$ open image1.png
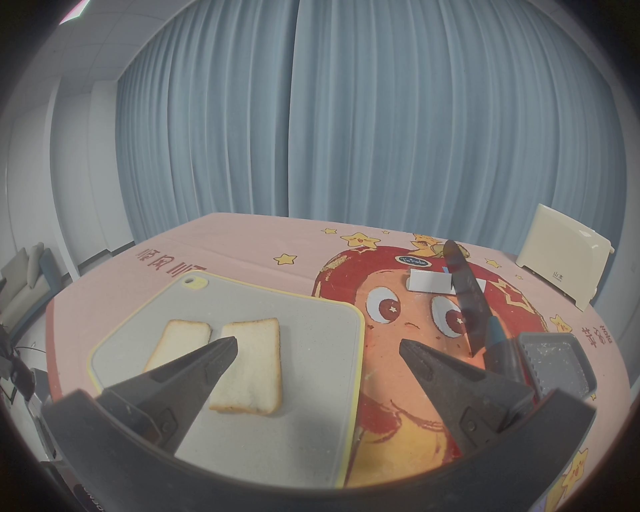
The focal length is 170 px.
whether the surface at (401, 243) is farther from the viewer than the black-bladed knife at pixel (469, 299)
Yes
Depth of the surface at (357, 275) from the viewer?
Approx. 9.5 inches
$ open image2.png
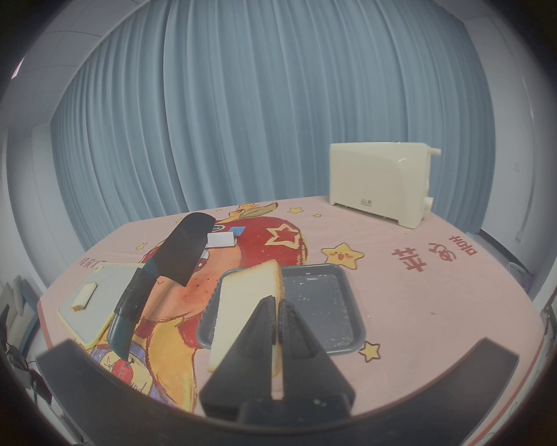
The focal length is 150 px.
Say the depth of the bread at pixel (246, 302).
Approx. 3.7 inches
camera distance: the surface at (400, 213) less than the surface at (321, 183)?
Yes
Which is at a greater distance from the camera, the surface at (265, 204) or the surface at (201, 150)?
The surface at (201, 150)
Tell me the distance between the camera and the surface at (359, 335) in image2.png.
Approx. 4.0 inches
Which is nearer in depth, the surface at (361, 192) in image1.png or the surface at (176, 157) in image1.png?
The surface at (361, 192) in image1.png
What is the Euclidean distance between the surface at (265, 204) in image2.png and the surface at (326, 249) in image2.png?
Approx. 10.9 inches
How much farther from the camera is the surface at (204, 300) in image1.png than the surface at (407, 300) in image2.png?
2.2 inches
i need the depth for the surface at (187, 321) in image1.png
Approx. 5.6 inches
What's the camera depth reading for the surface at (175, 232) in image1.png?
Approx. 15.6 inches
